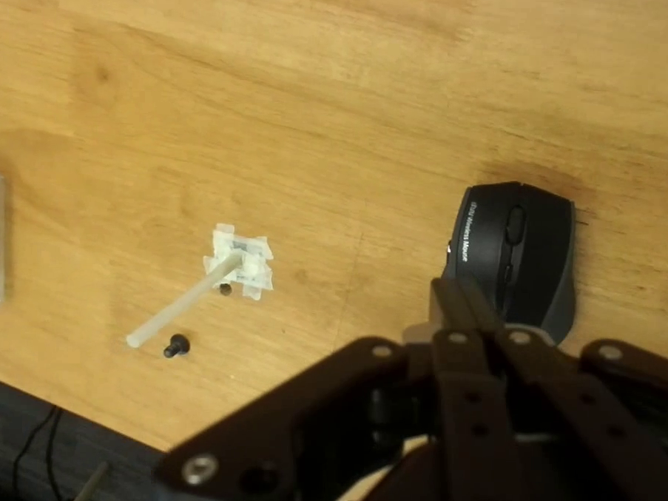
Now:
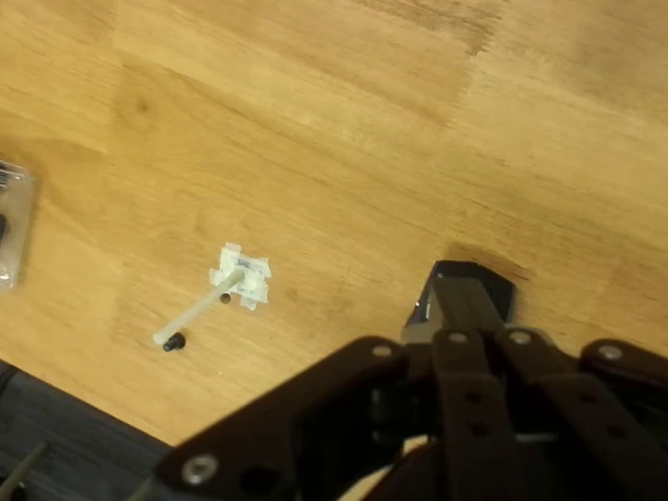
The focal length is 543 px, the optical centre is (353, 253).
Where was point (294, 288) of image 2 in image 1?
[302, 268]
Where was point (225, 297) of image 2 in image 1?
[224, 288]
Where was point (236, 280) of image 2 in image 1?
[232, 267]
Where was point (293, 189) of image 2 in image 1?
[283, 148]
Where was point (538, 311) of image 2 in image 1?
[604, 263]
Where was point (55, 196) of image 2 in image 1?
[28, 194]
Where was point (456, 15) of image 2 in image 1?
out of view
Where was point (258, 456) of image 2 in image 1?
on the gripper
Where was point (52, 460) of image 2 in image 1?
[115, 477]
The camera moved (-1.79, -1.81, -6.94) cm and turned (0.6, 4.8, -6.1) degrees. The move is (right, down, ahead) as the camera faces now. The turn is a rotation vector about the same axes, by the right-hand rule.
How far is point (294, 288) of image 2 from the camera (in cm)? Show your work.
Match in image 1: (302, 268)
Lens distortion: small
With the camera's turn undone = (302, 268) rotated by (-0.6, -4.8, 6.1) degrees = (254, 266)
Parallax in x = 254 - 294 = -40 px
Pixels from centre = 254 - 353 = -99 px
Depth = (focal length * move right - pixels from centre * move ahead) / parallax = (543 * (-1.79) - (-99) * (-6.94)) / (-40) = (-971.97 - 687.06) / (-40) = -1659.03 / (-40) = 41.5 cm
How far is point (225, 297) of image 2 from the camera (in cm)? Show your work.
Match in image 1: (224, 288)
Lens distortion: small
With the camera's turn undone = (224, 288) rotated by (-0.6, -4.8, 6.1) degrees = (171, 278)
Parallax in x = 171 - 225 = -54 px
Pixels from centre = 171 - 353 = -182 px
Depth = (focal length * move right - pixels from centre * move ahead) / parallax = (543 * (-1.79) - (-182) * (-6.94)) / (-54) = (-971.97 - 1263.08) / (-54) = -2235.05 / (-54) = 41.4 cm
